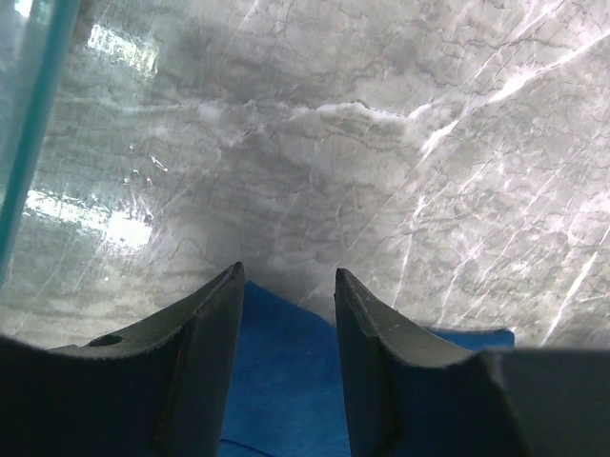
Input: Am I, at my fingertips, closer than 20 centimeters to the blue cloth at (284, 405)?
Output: Yep.
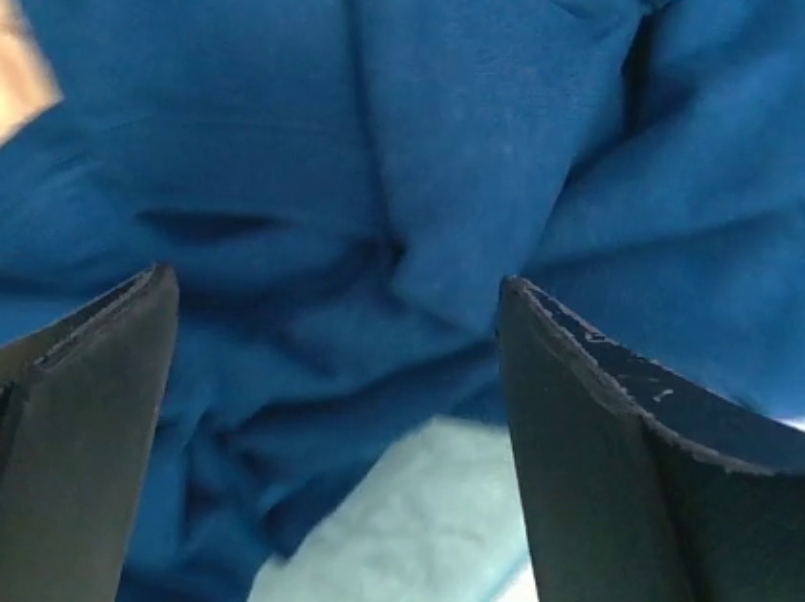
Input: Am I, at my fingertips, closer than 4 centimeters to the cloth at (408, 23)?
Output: Nope.
